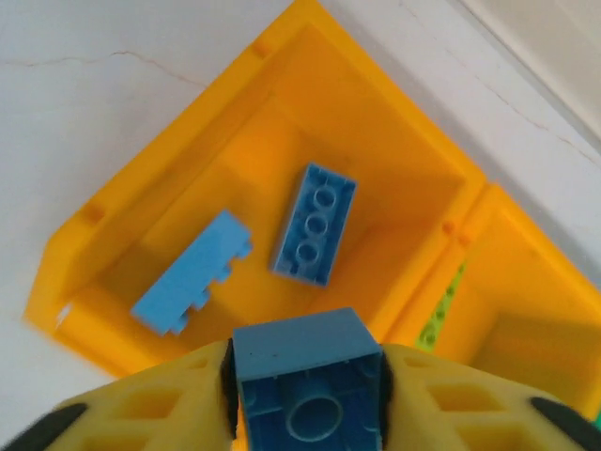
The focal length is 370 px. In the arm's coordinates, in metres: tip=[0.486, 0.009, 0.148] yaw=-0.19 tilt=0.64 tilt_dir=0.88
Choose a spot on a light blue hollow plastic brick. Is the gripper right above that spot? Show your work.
Light blue hollow plastic brick: pixel (305, 253)
Going straight down, the gripper lands at: (307, 362)
Error right in the picture: about 0.035 m
Error up in the picture: about 0.030 m
Picture right, in the arm's axes = (cos(yaw), sin(yaw)) = (cos(-0.19), sin(-0.19)) = (0.982, -0.189)
Picture up, in the arm's axes = (-sin(yaw), cos(yaw)) = (0.189, 0.982)
Move = error right * picture right + error up * picture up = 0.035 * (0.982, -0.189) + 0.030 * (0.189, 0.982) = (0.040, 0.023) m
Target = tip + move = (0.486, 0.009) + (0.040, 0.023) = (0.526, 0.032) m
Length of the move = sqrt(0.040^2 + 0.023^2) = 0.046 m
Lined up (within 0.02 m)? 0.046 >= 0.02, so no
